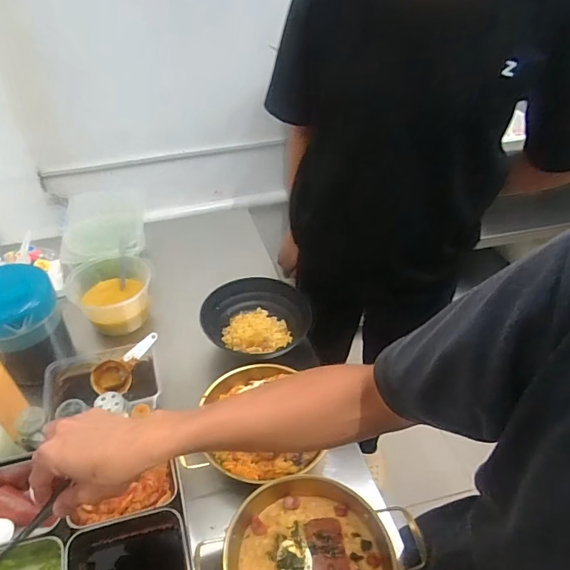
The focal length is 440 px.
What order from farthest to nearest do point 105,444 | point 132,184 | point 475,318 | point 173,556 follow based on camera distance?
point 132,184 → point 173,556 → point 105,444 → point 475,318

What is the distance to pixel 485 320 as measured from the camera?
11.45 inches

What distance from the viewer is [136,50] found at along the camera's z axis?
4.467 ft

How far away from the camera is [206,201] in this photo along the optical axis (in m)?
1.818

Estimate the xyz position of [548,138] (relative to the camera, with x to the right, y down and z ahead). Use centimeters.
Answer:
(37.8, -20.5, 71.7)

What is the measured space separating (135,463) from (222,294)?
17.17 inches

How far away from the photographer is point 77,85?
4.718 ft

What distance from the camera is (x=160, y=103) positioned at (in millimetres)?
1614

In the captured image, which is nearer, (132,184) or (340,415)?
(340,415)

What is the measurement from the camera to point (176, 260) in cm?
93.9

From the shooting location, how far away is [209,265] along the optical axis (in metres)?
0.966

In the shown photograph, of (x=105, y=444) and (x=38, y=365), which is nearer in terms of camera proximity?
(x=105, y=444)

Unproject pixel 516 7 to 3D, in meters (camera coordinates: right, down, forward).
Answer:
(0.251, -0.300, 0.563)

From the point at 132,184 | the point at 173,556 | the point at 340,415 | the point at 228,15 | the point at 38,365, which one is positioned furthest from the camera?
the point at 132,184

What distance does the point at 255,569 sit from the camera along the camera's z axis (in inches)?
18.01

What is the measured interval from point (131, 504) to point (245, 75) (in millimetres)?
1450

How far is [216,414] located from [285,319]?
1.379 feet

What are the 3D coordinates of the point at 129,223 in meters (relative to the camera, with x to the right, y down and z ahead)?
(-0.319, -0.120, 0.886)

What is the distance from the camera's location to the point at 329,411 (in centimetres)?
39.3

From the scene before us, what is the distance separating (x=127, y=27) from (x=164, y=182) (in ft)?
1.793

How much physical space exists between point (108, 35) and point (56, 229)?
28.10 inches

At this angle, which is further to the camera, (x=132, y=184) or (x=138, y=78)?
(x=132, y=184)

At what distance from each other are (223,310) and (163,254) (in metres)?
0.247
